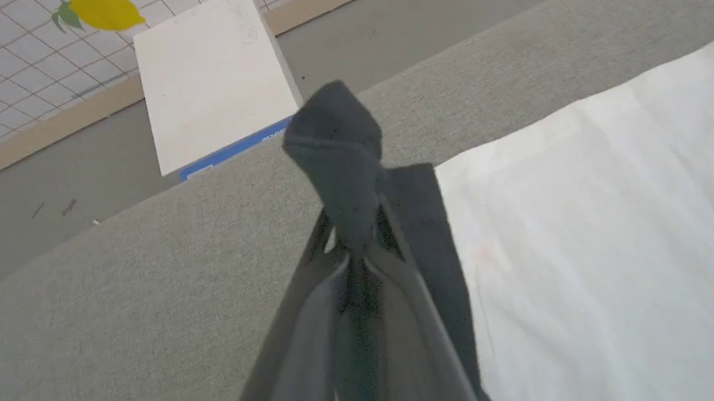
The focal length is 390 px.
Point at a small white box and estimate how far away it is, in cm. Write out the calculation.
Position in the image: (222, 95)
Edge pixels: (148, 113), (280, 49)
Apparent size = √((280 - 148)² + (113 - 49)²) = 147 px
Actual size ≈ 23.3 cm
Distance = focal length · actual size / apparent size = 390 · 23.3 / 147 = 61.8 cm
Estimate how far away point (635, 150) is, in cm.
22.0
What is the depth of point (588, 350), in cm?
18.7
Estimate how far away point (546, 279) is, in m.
0.204
